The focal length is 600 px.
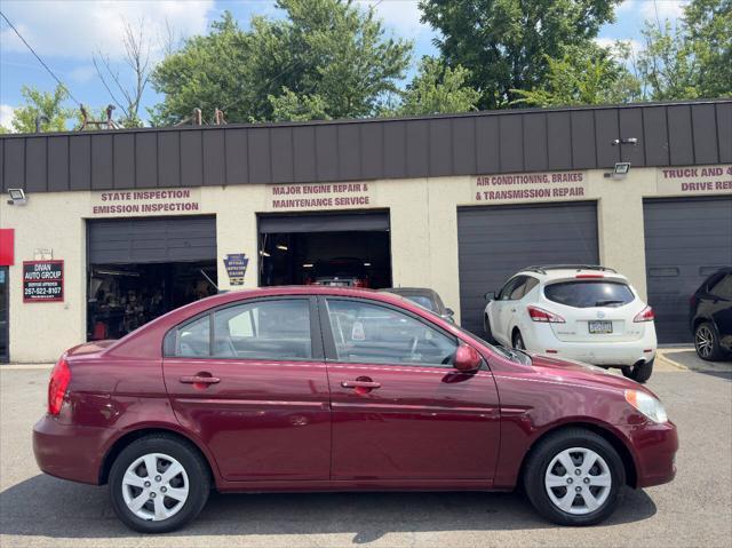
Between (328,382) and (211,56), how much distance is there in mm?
31465

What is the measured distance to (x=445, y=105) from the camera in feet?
83.7

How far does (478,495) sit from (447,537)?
774 millimetres

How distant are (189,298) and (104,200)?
477 cm

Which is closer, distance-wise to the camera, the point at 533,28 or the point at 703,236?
the point at 703,236

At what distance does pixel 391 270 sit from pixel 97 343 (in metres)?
8.51

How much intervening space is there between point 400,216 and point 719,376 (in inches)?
256

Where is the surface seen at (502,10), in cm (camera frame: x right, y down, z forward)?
(671, -1292, 2942)

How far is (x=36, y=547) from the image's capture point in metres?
3.83

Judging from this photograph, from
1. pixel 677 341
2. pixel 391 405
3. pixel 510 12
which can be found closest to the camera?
pixel 391 405

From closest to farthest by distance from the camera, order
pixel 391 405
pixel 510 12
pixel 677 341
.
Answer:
pixel 391 405
pixel 677 341
pixel 510 12

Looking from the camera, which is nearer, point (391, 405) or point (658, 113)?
point (391, 405)

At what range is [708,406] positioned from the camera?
7.42m

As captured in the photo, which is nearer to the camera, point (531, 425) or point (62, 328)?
point (531, 425)

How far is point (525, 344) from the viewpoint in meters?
8.81

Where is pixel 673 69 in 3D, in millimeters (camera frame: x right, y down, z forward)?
(17685, -11790, 34500)

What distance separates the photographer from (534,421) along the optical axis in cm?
397

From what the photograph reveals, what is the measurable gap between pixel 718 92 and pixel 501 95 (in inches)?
424

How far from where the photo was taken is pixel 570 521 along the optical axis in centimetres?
400

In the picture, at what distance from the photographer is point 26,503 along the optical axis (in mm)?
4609

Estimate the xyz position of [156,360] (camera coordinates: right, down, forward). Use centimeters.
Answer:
(-143, 59, 407)

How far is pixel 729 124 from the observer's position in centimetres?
1230

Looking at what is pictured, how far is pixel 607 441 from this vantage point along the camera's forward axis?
4113mm
